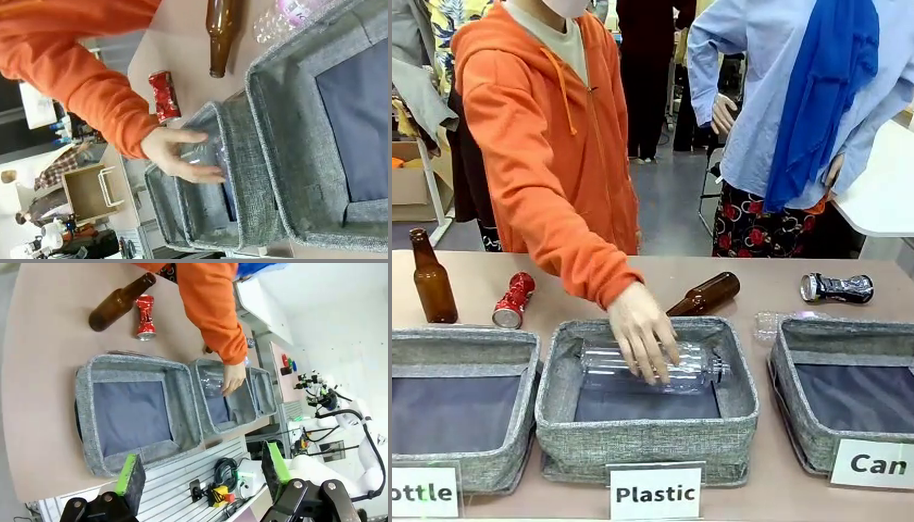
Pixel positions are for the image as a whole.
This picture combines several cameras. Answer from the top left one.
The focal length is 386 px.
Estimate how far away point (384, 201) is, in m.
0.398
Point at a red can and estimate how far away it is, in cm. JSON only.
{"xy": [164, 94], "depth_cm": 89.6}
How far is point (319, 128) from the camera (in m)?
0.462
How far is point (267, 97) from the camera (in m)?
0.457
